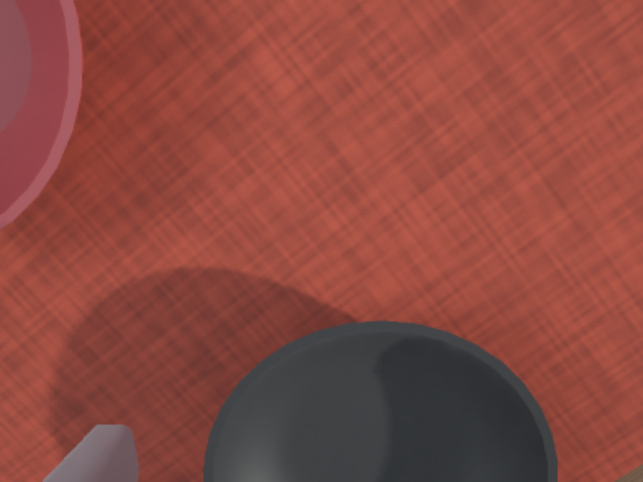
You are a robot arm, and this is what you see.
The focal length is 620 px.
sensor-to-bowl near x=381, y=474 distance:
21.1 cm
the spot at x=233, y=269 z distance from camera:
20.0 cm
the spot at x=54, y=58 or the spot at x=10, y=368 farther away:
The spot at x=10, y=368
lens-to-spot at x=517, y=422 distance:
19.0 cm
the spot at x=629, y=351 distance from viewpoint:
20.2 cm
